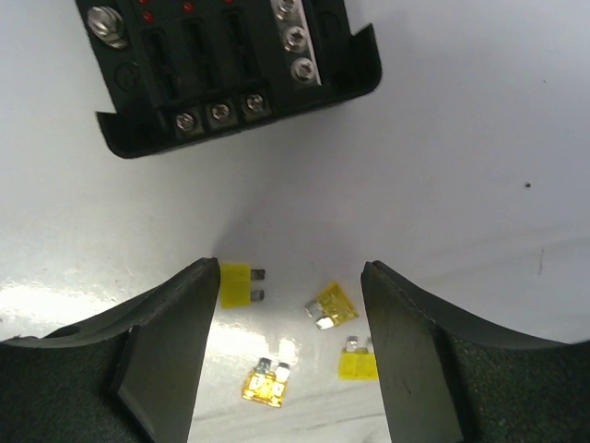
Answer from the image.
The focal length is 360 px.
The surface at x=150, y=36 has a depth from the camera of 10.9 centimetres.
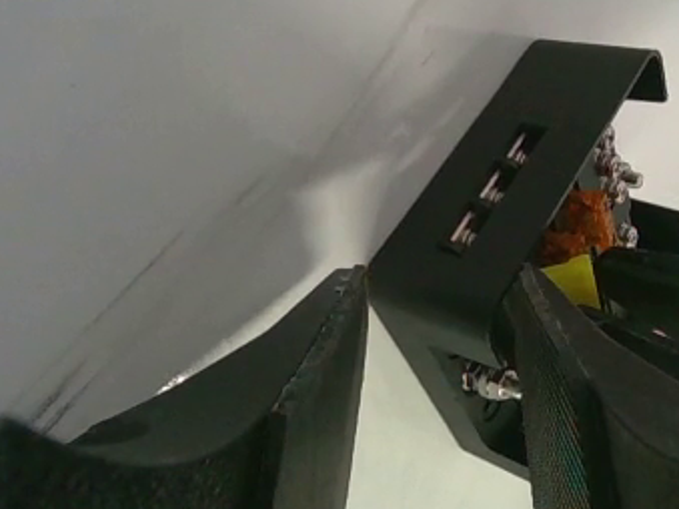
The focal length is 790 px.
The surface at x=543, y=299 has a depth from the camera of 12.2 centimetres.
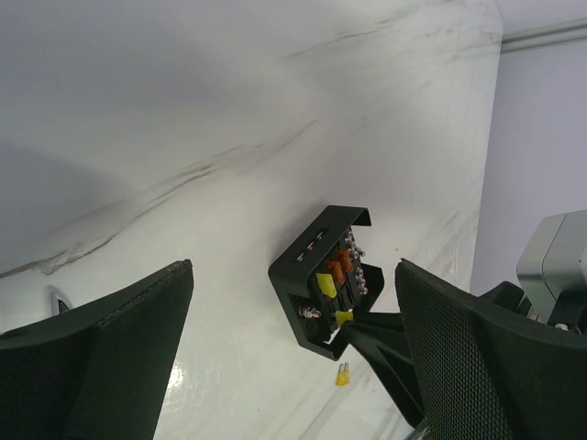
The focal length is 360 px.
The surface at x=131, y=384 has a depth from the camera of 9.6 centimetres.
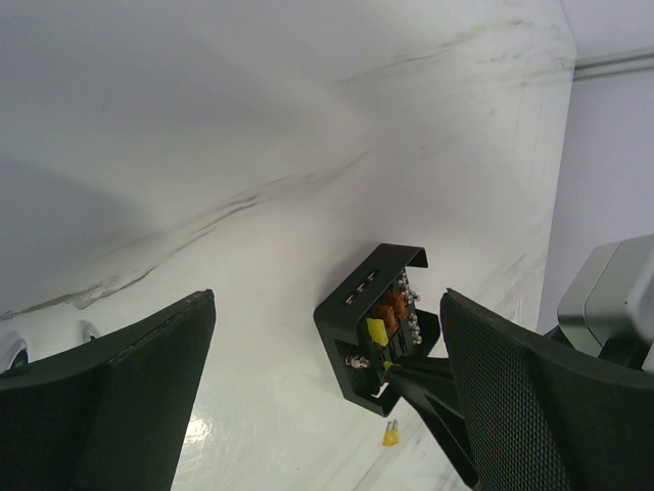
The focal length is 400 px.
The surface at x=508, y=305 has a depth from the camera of 54.7 centimetres.
